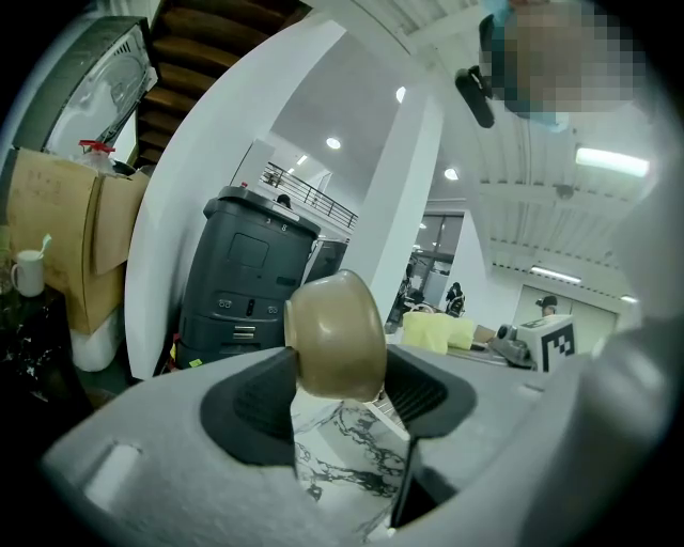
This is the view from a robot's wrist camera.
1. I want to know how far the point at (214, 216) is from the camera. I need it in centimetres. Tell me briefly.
The point at (214, 216) appears at a camera distance of 56.2 cm.
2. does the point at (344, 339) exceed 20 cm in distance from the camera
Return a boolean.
False
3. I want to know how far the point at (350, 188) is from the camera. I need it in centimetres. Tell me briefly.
The distance from the camera to the point at (350, 188) is 590.7 cm.
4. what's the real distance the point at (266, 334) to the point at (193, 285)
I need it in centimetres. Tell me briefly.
Taking depth into account, the point at (266, 334) and the point at (193, 285) are 43.0 cm apart.
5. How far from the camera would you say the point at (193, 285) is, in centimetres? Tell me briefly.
The point at (193, 285) is at a depth of 56.0 cm.
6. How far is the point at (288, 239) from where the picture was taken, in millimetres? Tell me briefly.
The camera sees the point at (288, 239) at a depth of 753 mm.
